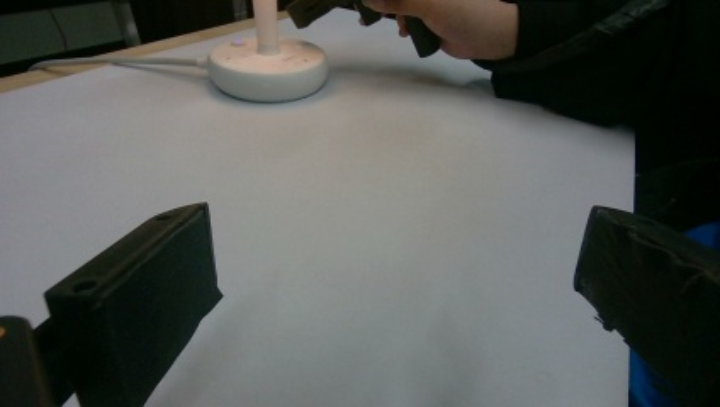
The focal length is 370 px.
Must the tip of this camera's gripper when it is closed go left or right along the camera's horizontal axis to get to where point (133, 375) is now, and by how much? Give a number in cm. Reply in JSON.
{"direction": "left", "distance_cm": 5.0}

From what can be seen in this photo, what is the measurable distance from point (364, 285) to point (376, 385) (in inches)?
2.01

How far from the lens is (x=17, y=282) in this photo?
0.18m

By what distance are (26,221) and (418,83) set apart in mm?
355

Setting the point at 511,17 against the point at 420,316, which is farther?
the point at 511,17

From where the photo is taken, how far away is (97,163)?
0.837ft

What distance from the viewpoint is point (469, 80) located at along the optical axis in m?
0.43

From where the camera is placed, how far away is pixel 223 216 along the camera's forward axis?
0.22 meters

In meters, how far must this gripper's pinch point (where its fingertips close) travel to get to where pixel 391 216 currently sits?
0.12

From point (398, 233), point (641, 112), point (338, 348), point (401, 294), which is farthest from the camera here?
point (641, 112)

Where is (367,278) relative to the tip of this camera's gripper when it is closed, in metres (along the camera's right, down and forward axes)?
(-0.006, 0.032, 0.079)

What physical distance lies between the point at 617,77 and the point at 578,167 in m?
0.11

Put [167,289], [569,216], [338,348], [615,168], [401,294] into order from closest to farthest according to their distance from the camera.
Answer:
[167,289]
[338,348]
[401,294]
[569,216]
[615,168]

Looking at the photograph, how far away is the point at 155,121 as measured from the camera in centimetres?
30.6

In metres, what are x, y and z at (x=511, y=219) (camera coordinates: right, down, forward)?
(0.098, 0.010, 0.238)

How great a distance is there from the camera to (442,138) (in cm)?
31.6

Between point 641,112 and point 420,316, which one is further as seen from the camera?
point 641,112

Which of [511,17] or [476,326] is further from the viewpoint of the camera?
[511,17]

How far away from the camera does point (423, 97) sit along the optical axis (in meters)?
0.38

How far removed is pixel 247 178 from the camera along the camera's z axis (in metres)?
0.25

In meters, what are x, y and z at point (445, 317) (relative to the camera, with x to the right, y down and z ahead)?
(0.041, 0.055, 0.178)

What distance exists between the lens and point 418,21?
1.191ft

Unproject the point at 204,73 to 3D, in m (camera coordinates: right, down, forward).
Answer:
(-0.166, -0.139, 0.391)

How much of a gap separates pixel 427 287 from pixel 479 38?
271mm

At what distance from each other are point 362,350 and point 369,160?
0.506ft

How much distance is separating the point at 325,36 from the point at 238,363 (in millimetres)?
482

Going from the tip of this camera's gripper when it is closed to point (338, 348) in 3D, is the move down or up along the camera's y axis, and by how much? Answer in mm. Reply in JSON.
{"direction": "down", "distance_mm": 56}
